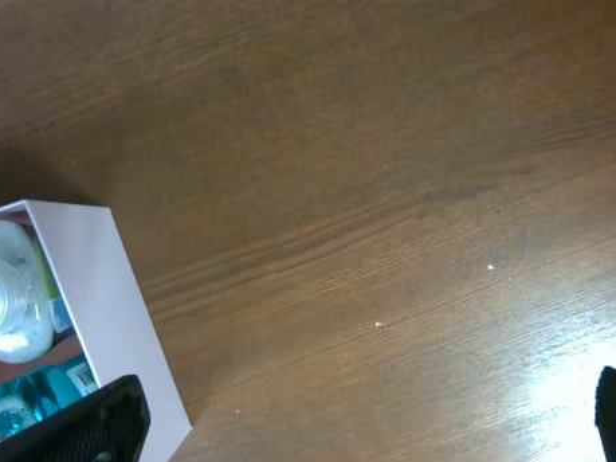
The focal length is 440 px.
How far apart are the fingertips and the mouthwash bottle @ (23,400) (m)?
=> 0.228
